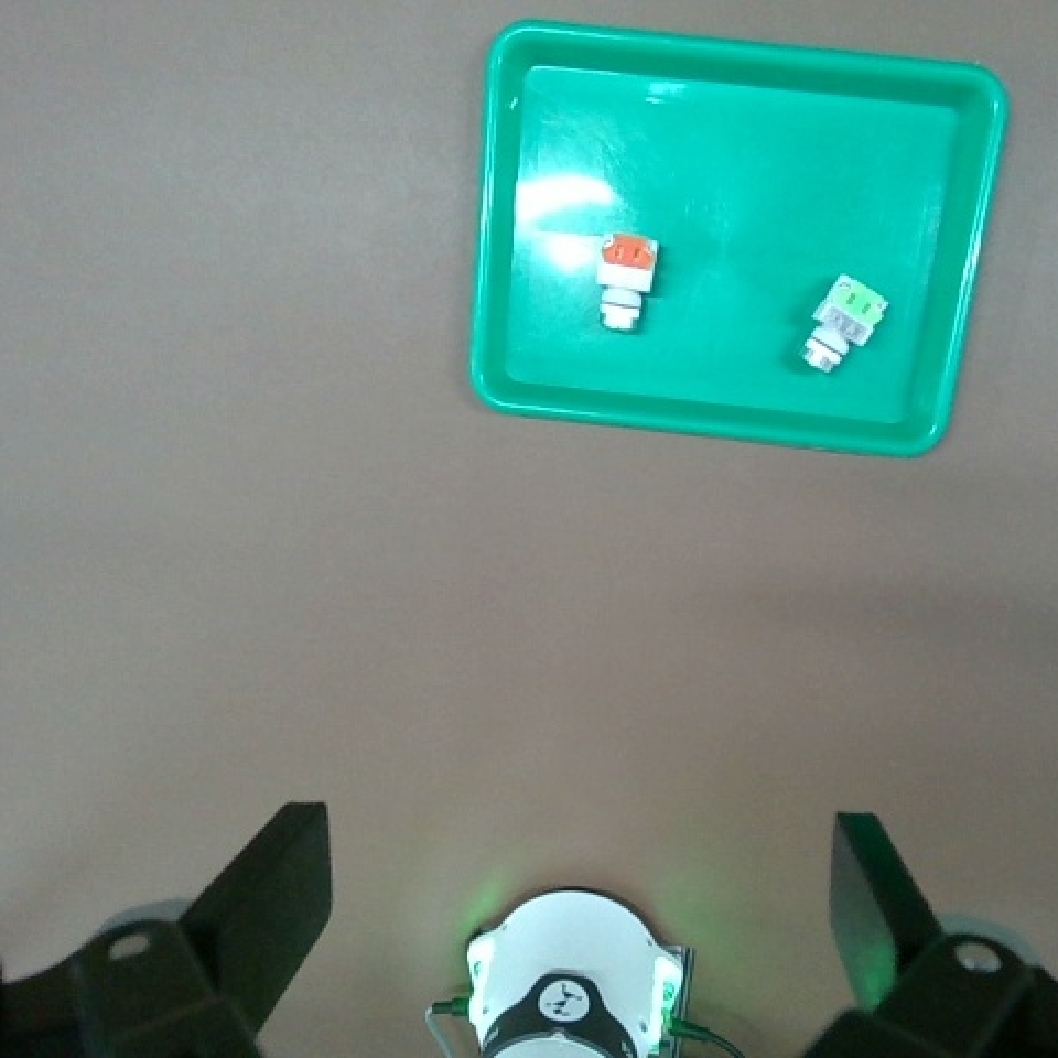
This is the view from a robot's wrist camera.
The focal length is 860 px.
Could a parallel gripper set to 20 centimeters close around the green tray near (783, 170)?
Nope
